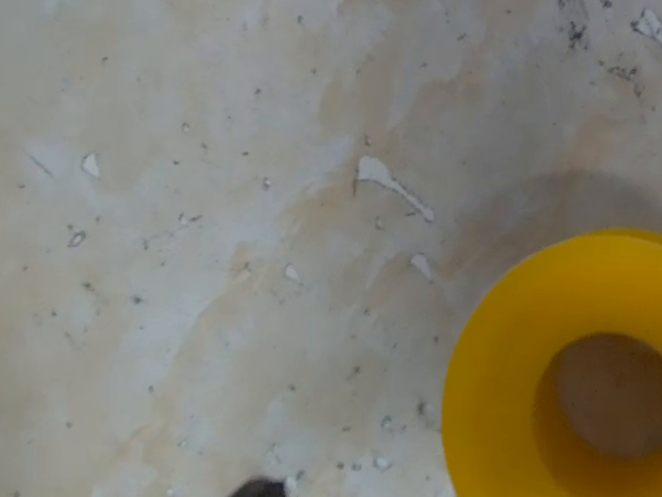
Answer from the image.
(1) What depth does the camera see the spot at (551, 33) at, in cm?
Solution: Estimated at 13.1 cm.
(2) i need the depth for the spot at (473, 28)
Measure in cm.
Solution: Roughly 13.9 cm from the viewpoint.
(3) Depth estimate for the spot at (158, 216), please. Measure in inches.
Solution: Maybe 6.9 in.
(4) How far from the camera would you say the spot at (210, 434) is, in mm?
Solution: Around 172 mm.
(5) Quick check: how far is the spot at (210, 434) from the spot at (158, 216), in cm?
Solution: Around 4.7 cm, point to point.
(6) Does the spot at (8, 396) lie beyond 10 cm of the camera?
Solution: yes
